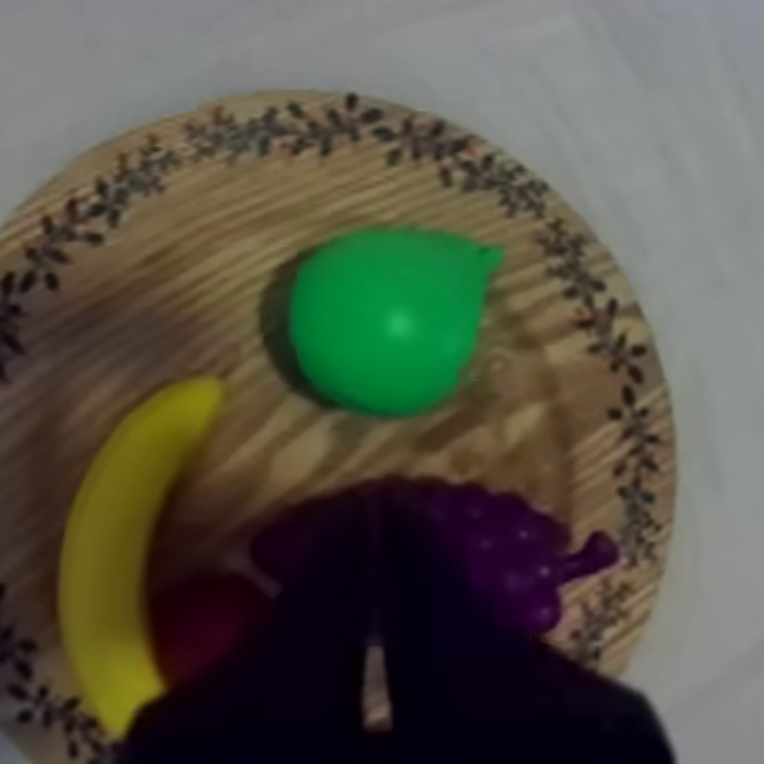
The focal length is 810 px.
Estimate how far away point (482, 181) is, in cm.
34.9
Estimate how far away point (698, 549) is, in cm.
36.8
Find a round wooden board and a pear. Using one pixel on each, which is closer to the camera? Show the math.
Round wooden board: at (118, 300), depth ≈ 31.5 cm
Pear: at (390, 281), depth ≈ 28.3 cm
Compare the depths: 28.3 < 31.5
Answer: pear
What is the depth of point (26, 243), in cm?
30.2
